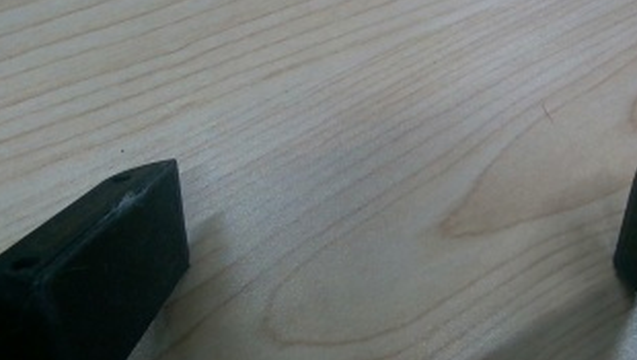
(1) For this photo, is the point at [93, 340] or the point at [315, 161] closer to the camera?
Solution: the point at [93, 340]
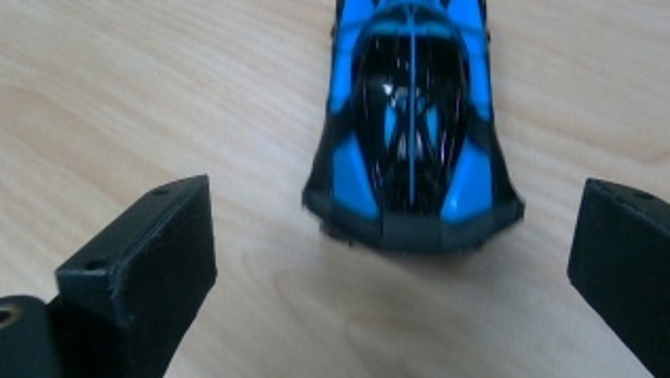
(2) For this photo, is the point at [127, 227] or the point at [104, 197] closer to the camera?
Solution: the point at [127, 227]
